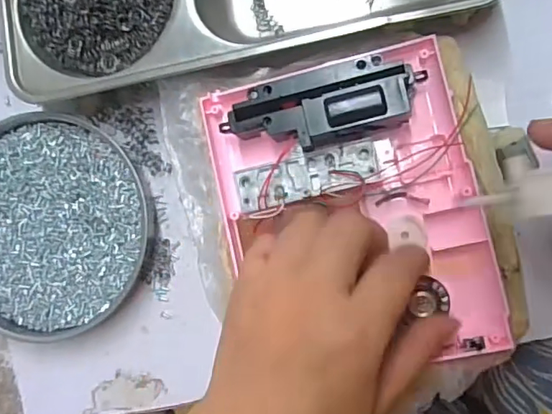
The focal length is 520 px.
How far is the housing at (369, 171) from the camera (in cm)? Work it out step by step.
Edges: (385, 46), (451, 360)
Actual size: about 17.0 cm
Apparent size = sqrt((451 - 385)^2 + (360 - 46)^2) = 321 px
Depth = focal length * actual size / apparent size = 520 * 17.0 / 321 = 27.5 cm
